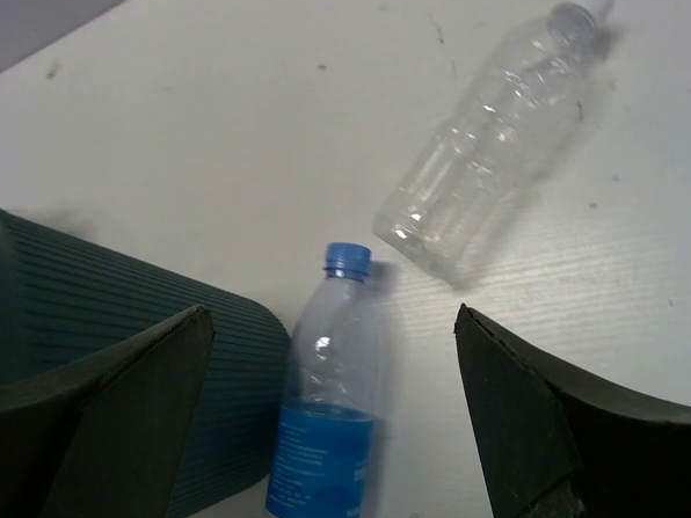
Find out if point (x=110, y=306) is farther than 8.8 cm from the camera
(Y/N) Y
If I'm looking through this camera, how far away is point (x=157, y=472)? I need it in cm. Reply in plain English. The camera is 10.9 cm from point (x=157, y=472).
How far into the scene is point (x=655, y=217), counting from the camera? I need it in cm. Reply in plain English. Somewhere near 27.1 cm.
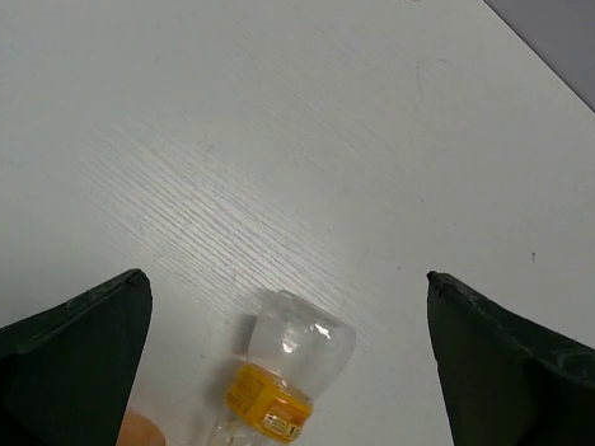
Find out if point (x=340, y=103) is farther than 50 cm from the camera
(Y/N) N
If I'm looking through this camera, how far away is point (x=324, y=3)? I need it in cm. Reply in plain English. The camera is 40.9 cm from point (x=324, y=3).
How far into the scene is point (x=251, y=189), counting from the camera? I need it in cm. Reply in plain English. Somewhere near 37.3 cm.
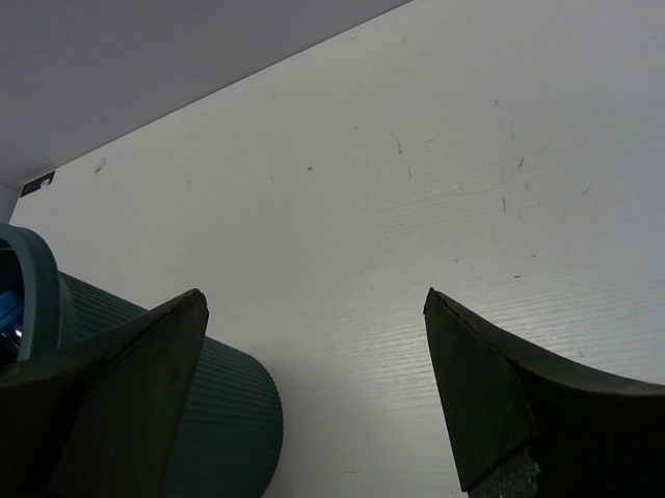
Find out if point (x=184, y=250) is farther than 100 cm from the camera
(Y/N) N
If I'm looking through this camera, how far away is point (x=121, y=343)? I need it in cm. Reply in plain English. The camera is 9.2 cm from point (x=121, y=343).
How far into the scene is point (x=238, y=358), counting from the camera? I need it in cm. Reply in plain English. Somewhere near 37.1 cm.
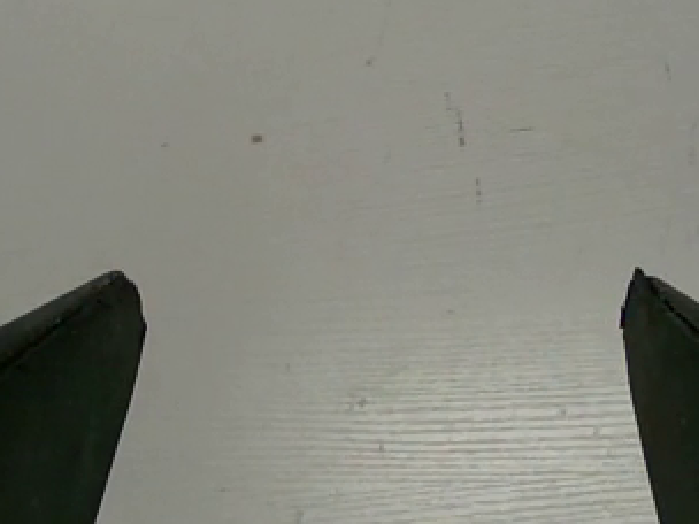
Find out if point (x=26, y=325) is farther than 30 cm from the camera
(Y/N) N
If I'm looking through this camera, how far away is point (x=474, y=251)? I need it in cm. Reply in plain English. The camera is 42.5 cm from point (x=474, y=251).
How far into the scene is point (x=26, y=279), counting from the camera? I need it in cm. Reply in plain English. Somewhere near 50.2 cm.
